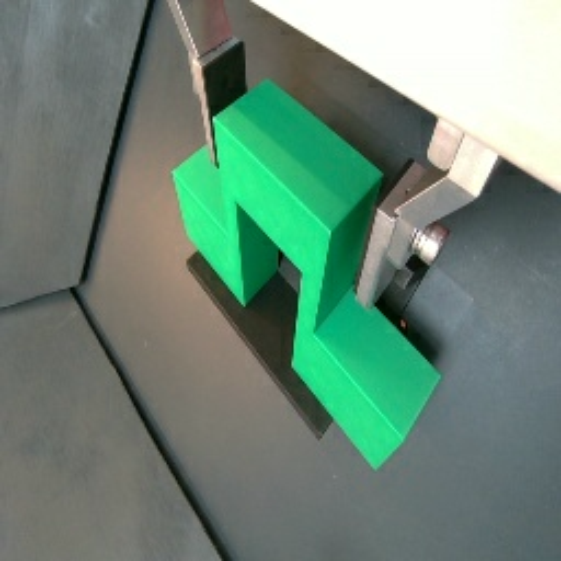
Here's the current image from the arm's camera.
how far away is pixel <154, 279> from the camera in this shot
(Unit: millimetres) A rough figure will do.

306 mm

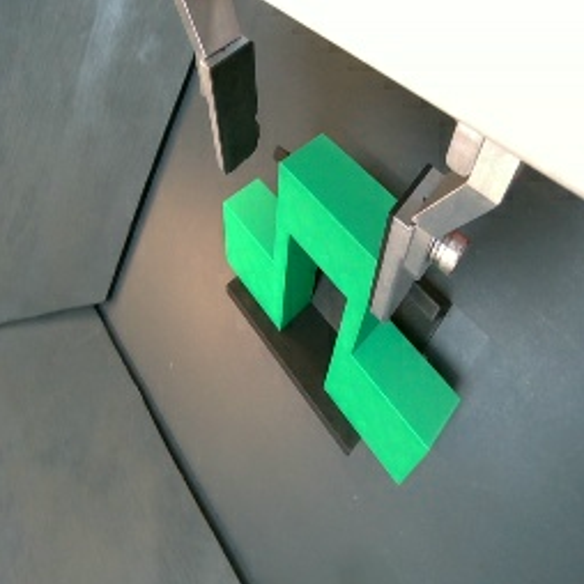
how far away is pixel <481, 564> from the camera in this shot
(Unit: millimetres) A rough figure will do.

210 mm

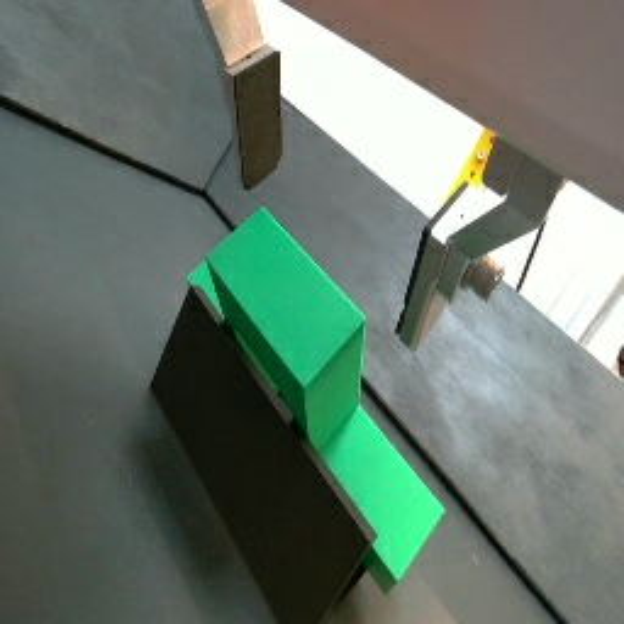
how far away is pixel <274, 415> from the camera in this shot
(Unit: millimetres) A rough figure will do.

157 mm

